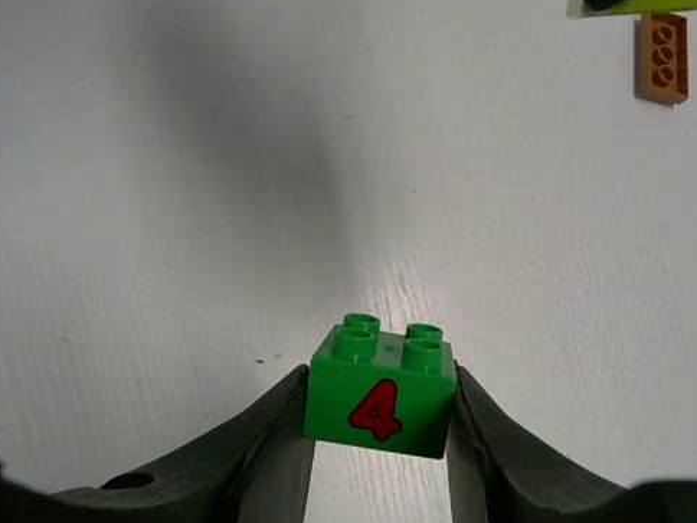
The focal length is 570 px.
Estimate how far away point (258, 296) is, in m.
0.298
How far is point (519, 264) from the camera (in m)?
0.340
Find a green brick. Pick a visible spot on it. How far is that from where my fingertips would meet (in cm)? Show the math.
Where the fingertips would meet: pixel (381, 379), depth ~ 14.9 cm
Green brick: pixel (380, 391), depth ~ 12.2 cm
Forward = object depth - fingertip depth = 12.2 - 14.9 = -2.7 cm
Right of the fingertips ~ 0.1 cm
Down from the fingertips ~ -0.1 cm
Straight-line distance = sqrt(forward**2 + right**2 + down**2) = sqrt((-2.7)**2 + 0.1**2 + (-0.1)**2) = 2.7 cm
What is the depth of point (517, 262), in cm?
34.0
